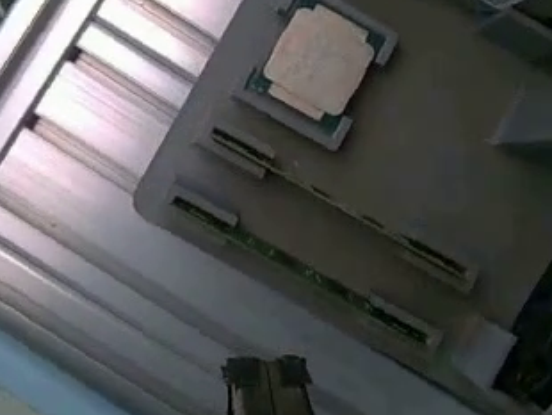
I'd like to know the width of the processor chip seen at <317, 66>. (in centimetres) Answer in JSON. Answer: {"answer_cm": 4.4}
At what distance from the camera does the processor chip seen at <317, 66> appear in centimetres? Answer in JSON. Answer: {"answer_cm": 33.2}
